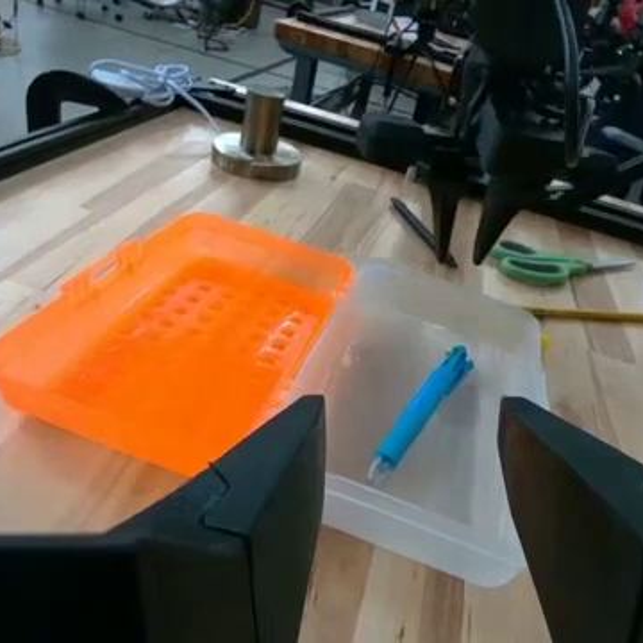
Operator: What's the spacing between the jaw tips and the blue pen @ column 422, row 409?
Robot: 229 millimeters
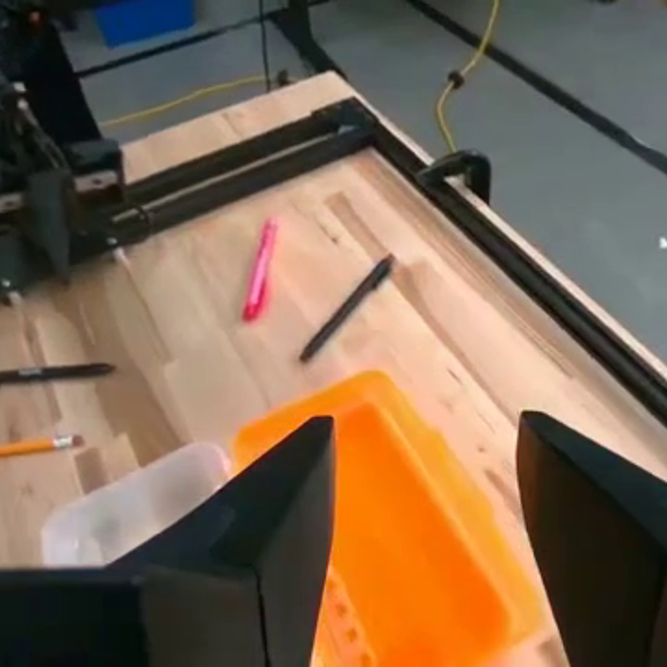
Operator: What's the spacing between the jaw tips and the orange lid @ column 410, row 491?
Robot: 338 millimeters
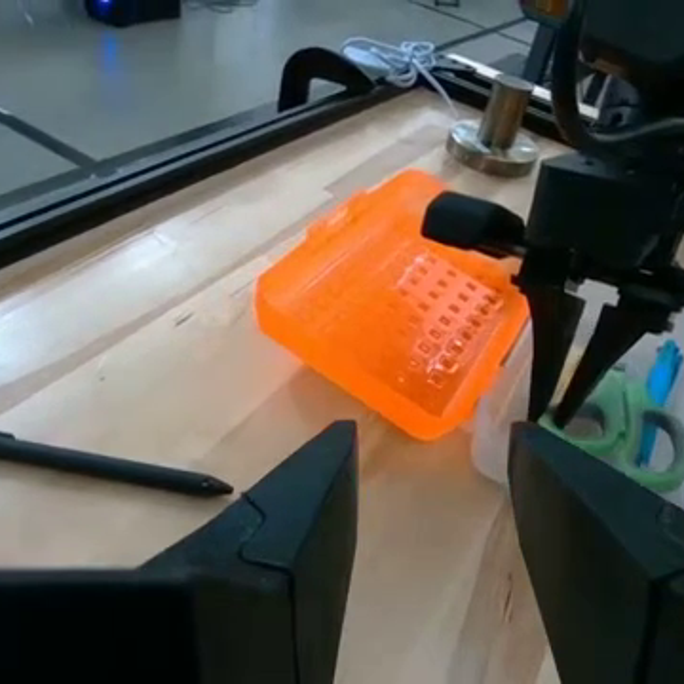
Operator: What's the spacing between the jaw tips and the orange lid @ column 392, row 323?
Robot: 285 millimeters
